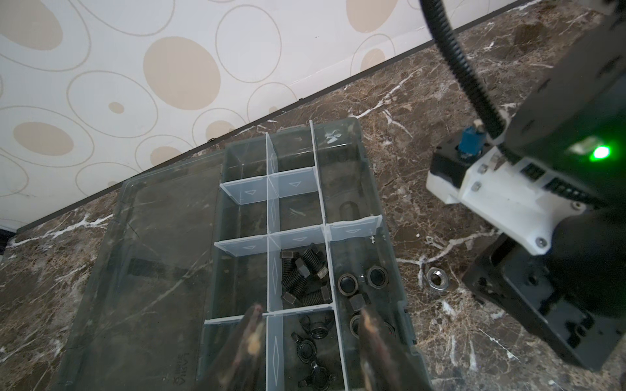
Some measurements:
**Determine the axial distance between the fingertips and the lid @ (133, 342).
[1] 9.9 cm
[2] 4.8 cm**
[1] 9.9 cm

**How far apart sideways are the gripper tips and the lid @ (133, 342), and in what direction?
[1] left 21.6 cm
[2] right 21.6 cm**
[1] left 21.6 cm

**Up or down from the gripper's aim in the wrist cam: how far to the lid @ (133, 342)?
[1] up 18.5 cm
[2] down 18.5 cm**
[2] down 18.5 cm

